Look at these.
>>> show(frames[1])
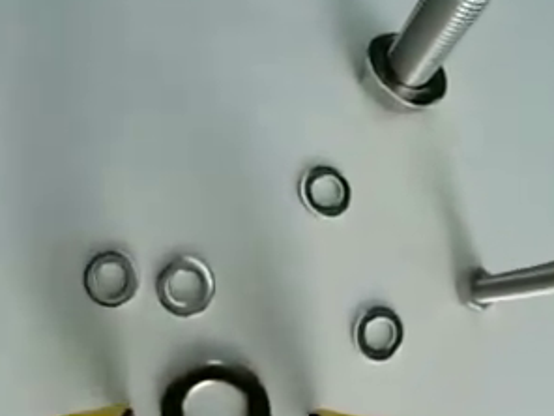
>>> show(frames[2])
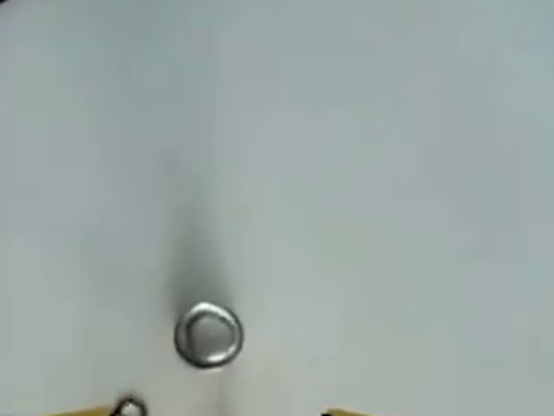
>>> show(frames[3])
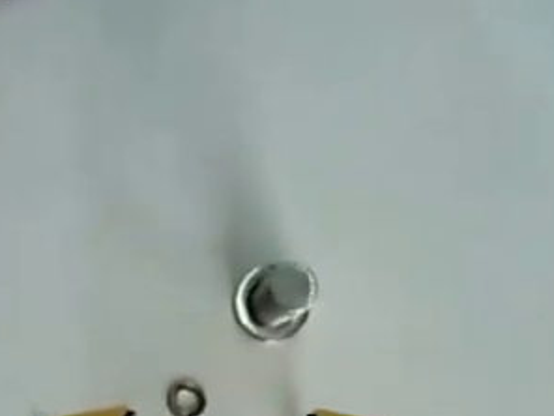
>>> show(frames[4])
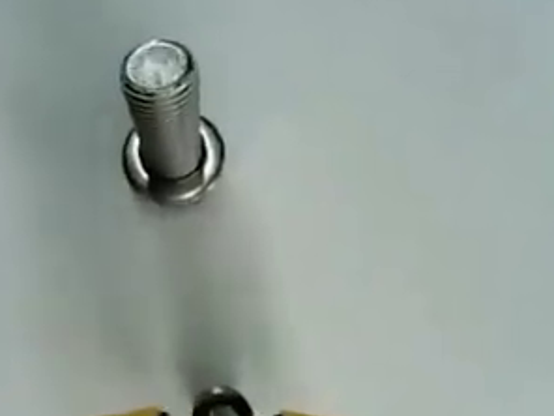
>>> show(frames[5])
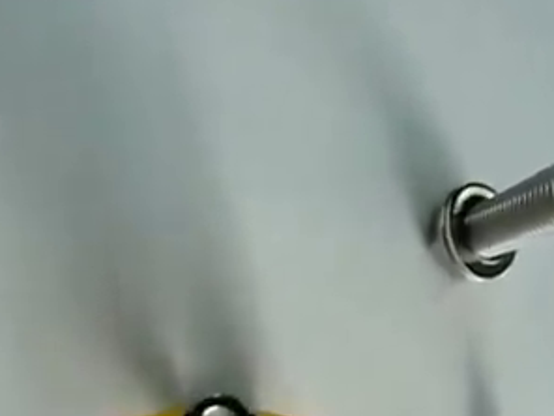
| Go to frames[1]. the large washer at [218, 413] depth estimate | 11.6 cm |
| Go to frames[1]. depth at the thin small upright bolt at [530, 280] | 10.6 cm |
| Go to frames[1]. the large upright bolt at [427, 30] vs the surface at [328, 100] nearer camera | The large upright bolt at [427, 30] |
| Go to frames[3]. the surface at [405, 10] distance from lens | 29.2 cm |
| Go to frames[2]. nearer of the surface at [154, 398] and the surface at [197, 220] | The surface at [154, 398] |
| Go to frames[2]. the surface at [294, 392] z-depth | 20.7 cm |
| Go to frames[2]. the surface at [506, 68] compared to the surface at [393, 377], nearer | The surface at [393, 377] |
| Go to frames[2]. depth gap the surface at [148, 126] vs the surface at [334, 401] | 3.3 cm |
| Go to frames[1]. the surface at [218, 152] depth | 14.1 cm |
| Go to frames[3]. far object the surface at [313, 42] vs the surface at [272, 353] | The surface at [313, 42] |
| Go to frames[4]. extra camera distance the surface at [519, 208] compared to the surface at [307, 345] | 3.8 cm |
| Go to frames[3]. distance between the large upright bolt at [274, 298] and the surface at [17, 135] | 19.1 cm |
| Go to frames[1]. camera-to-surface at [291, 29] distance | 16.2 cm |
